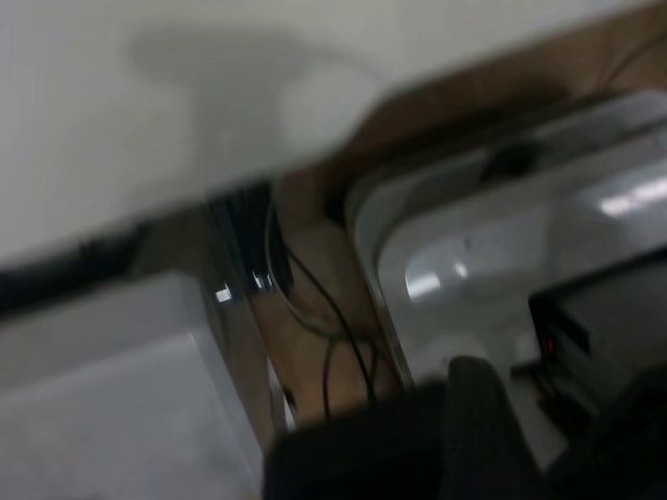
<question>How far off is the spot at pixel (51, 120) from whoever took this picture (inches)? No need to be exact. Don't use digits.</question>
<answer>Fifteen inches.</answer>
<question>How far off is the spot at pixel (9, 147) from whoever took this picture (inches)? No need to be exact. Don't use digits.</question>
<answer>Fifteen inches.</answer>
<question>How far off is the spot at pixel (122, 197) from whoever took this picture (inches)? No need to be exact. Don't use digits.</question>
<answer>Fifteen inches.</answer>
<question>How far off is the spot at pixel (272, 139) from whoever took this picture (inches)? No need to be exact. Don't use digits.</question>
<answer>Sixteen inches.</answer>
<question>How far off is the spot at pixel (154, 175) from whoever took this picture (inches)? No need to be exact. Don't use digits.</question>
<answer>Fifteen inches.</answer>
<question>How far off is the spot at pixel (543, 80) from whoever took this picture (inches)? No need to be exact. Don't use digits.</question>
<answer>Thirty-six inches.</answer>
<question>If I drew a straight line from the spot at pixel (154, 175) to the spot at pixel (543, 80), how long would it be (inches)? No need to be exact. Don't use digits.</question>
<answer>Twenty-seven inches.</answer>
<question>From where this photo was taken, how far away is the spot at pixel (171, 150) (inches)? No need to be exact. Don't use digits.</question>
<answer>Fifteen inches.</answer>
